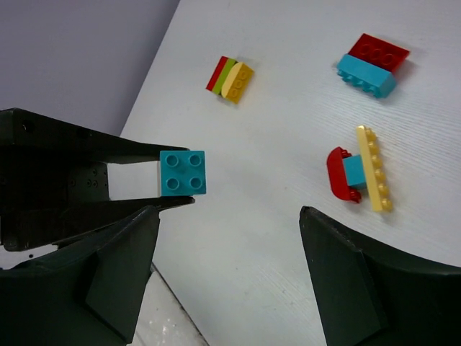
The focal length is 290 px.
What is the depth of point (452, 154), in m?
0.28
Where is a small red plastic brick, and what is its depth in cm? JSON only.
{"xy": [344, 192], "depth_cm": 30.8}
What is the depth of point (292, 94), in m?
0.42
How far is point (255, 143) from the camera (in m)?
0.44
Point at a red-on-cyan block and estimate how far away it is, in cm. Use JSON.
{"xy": [370, 50], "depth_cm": 33.0}
